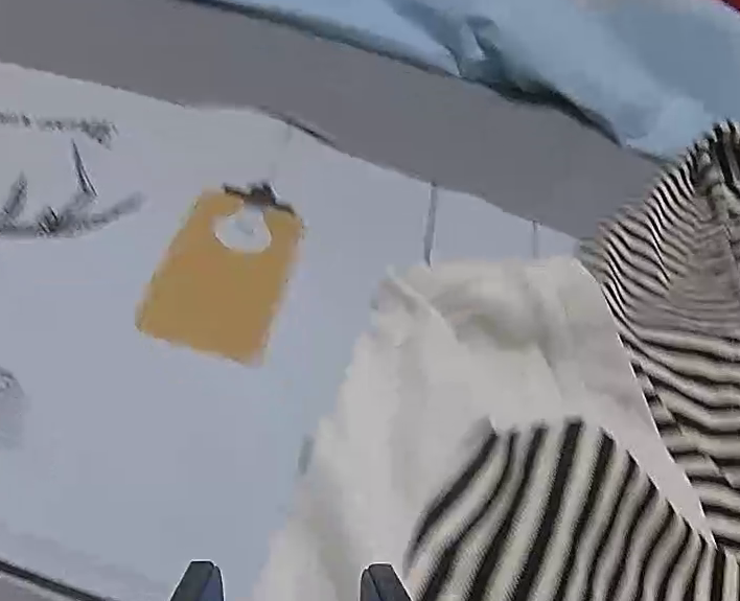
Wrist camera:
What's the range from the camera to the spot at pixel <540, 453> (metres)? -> Around 0.341 m.
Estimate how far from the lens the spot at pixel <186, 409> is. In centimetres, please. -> It's 31.0 cm away.
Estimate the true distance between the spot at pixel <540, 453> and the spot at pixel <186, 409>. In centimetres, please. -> I'd say 15.7 cm.
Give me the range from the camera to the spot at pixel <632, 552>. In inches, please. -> The camera is 12.3 in from the spot at pixel <632, 552>.
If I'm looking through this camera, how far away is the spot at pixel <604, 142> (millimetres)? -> Maybe 600 mm.
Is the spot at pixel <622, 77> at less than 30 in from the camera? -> yes
